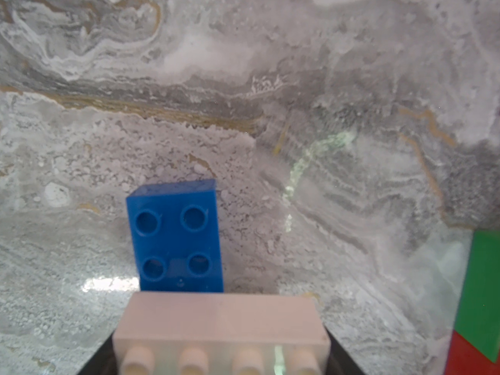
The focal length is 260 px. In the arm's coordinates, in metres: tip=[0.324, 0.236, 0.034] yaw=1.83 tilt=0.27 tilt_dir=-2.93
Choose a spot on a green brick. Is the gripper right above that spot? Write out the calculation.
Green brick: pixel (498, 252)
Where the gripper would land: (218, 338)
Gap right in the image ≈ 0.114 m
Gap up in the image ≈ 0.026 m
Image right, in the arm's axes = (cos(yaw), sin(yaw)) = (cos(1.83), sin(1.83)) = (-0.256, 0.967)
Image up, in the arm's axes = (-sin(yaw), cos(yaw)) = (-0.967, -0.256)
Move = gap right × image right + gap up × image up = 0.114 × (-0.256, 0.967) + 0.026 × (-0.967, -0.256) = (-0.054, 0.104) m
Goal = tip + move = (0.324, 0.236) + (-0.054, 0.104) = (0.270, 0.340) m
Distance to move = √((-0.054)² + 0.104²) = 0.117 m
Lined up (within 0.02 m)? 0.117 ≥ 0.02, so no
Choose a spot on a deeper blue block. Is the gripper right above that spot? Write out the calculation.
Deeper blue block: pixel (177, 275)
Where the gripper would land: (218, 338)
Gap right in the image ≈ -0.014 m
Gap up in the image ≈ 0.023 m
Image right, in the arm's axes = (cos(yaw), sin(yaw)) = (cos(1.83), sin(1.83)) = (-0.256, 0.967)
Image up, in the arm's axes = (-sin(yaw), cos(yaw)) = (-0.967, -0.256)
Move = gap right × image right + gap up × image up = -0.014 × (-0.256, 0.967) + 0.023 × (-0.967, -0.256) = (-0.019, -0.019) m
Goal = tip + move = (0.324, 0.236) + (-0.019, -0.019) = (0.305, 0.217) m
Distance to move = √((-0.019)² + (-0.019)²) = 0.027 m
Lined up (within 0.02 m)? 0.027 ≥ 0.02, so no
